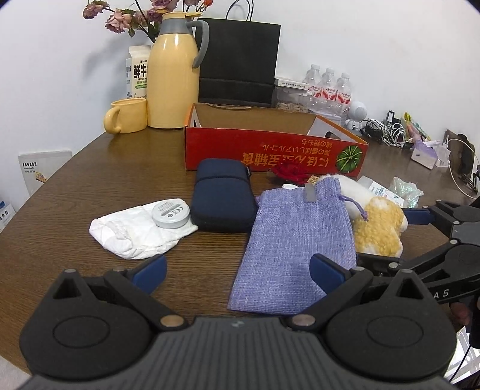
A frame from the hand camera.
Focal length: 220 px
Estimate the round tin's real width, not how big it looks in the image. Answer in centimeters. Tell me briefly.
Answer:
The round tin has a width of 4.0 cm.
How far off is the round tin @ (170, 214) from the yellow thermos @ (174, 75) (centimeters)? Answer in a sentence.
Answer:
As the crow flies, the yellow thermos to the round tin is 39.6 cm.
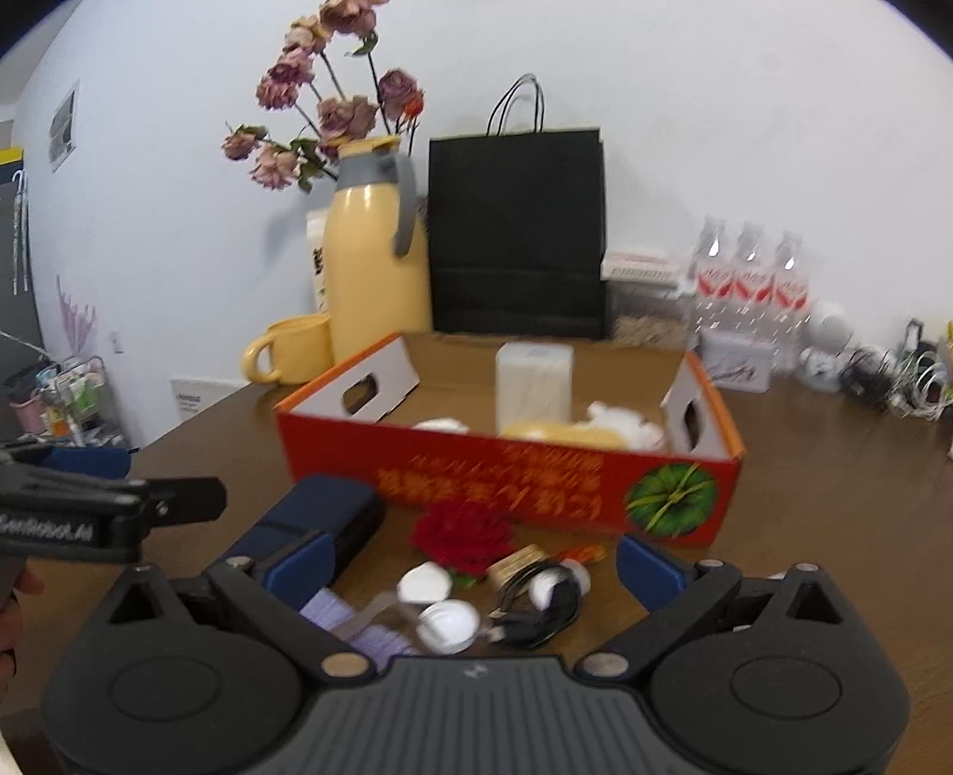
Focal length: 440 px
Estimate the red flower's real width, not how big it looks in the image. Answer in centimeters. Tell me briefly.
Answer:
The red flower has a width of 5.7 cm.
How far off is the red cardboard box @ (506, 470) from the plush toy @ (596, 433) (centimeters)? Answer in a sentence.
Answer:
As the crow flies, the plush toy to the red cardboard box is 6.8 cm.
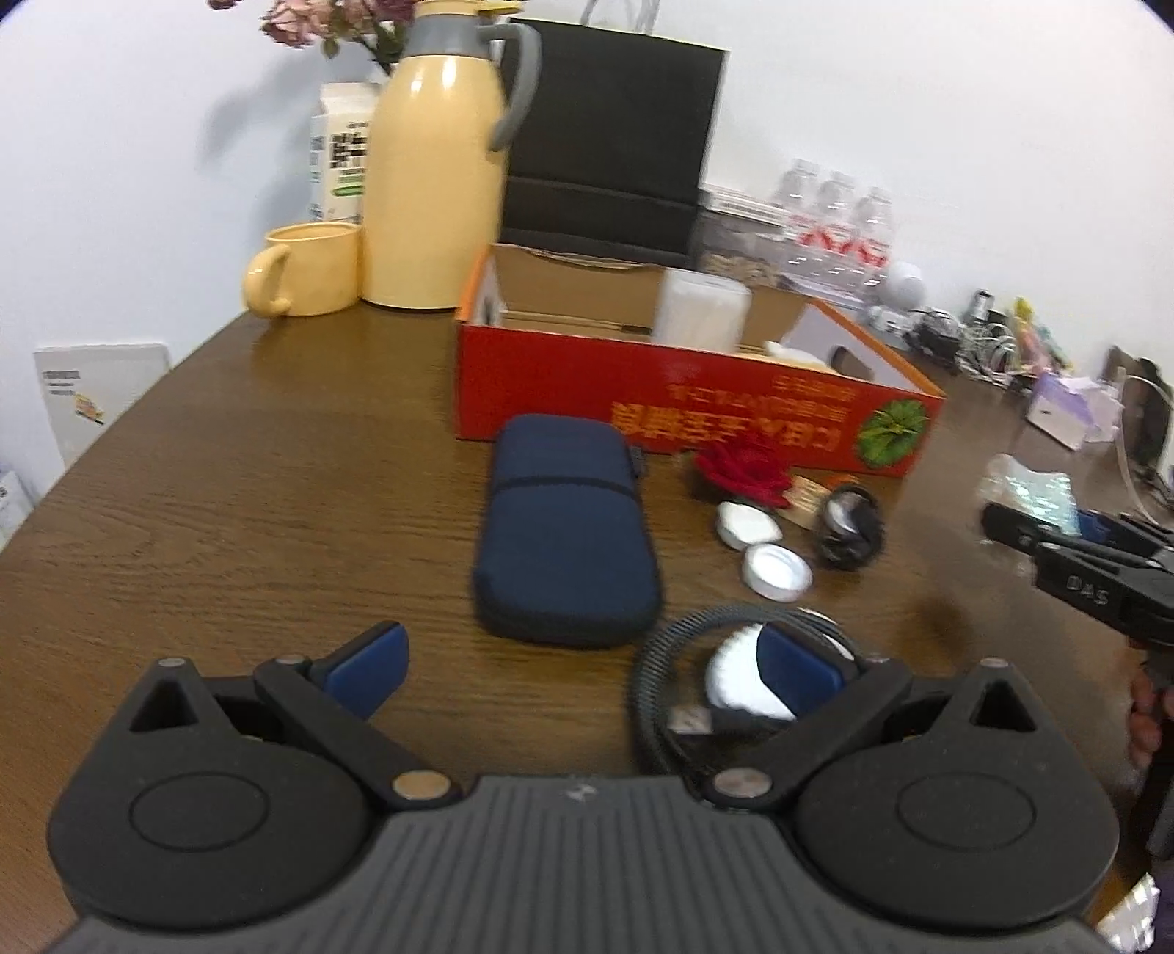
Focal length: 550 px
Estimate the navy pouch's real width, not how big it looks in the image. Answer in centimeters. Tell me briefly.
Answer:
The navy pouch has a width of 7.0 cm.
